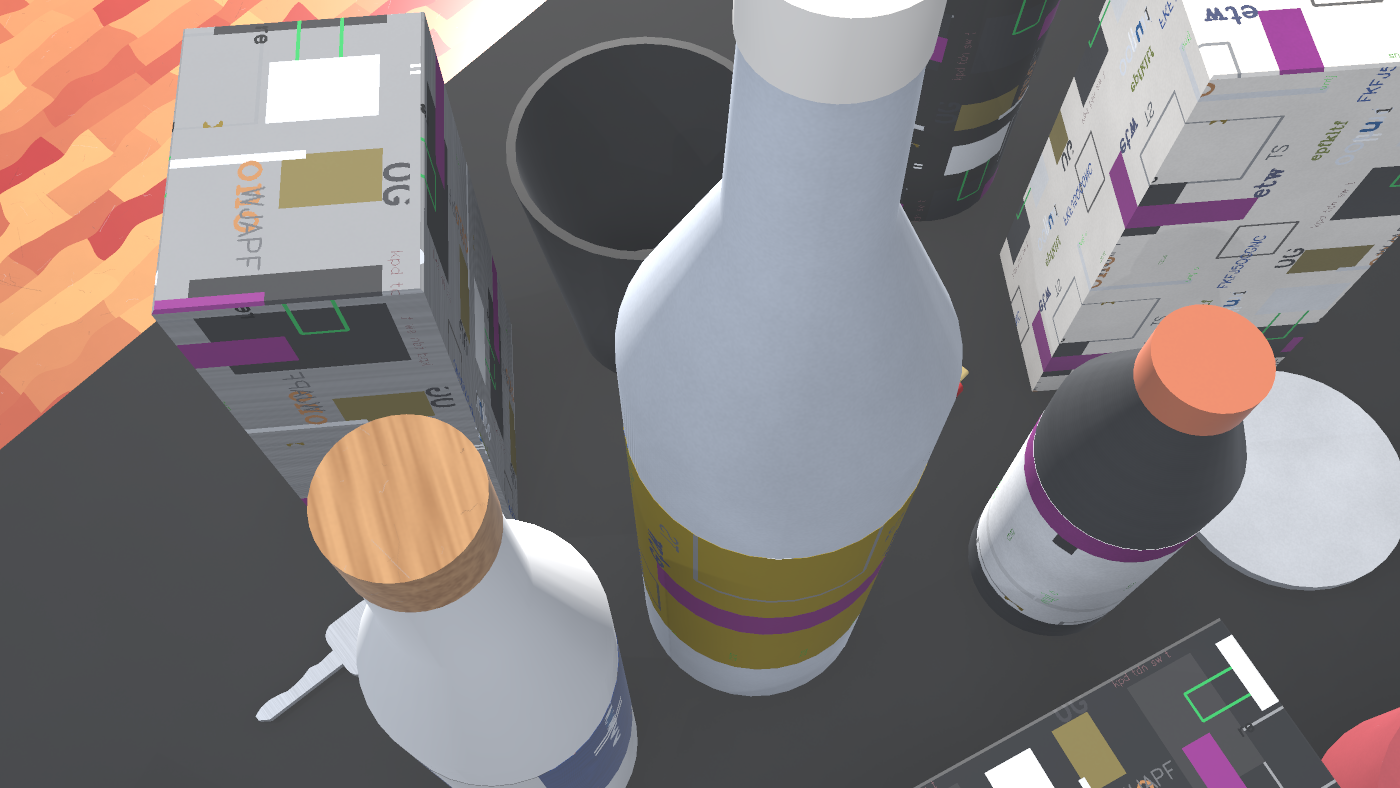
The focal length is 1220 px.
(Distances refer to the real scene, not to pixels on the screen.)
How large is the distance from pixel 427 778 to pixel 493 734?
6.25 inches

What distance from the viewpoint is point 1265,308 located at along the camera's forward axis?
0.42 metres

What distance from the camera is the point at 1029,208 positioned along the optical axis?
1.485 ft

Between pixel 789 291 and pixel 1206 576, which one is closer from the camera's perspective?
pixel 789 291

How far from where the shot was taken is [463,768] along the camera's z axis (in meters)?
0.27

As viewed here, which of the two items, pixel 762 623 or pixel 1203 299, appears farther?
pixel 1203 299

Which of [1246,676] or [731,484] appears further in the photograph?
[1246,676]

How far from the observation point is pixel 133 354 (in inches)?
18.65

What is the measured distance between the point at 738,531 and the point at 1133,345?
0.23m

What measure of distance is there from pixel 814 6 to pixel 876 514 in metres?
0.14

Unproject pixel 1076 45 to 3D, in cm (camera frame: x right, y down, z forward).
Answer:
(16.8, -15.5, 54.3)

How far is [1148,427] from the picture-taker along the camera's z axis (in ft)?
1.02

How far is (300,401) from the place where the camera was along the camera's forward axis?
13.03 inches

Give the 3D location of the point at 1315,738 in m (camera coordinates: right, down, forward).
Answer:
(0.208, 0.116, 0.412)

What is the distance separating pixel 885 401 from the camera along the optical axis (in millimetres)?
238

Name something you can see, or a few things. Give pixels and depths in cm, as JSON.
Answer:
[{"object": "bottle", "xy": [1121, 471], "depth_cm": 32.0}, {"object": "cup", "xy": [616, 164], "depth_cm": 44.7}]

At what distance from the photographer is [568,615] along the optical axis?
0.27 metres

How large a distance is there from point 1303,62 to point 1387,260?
228mm
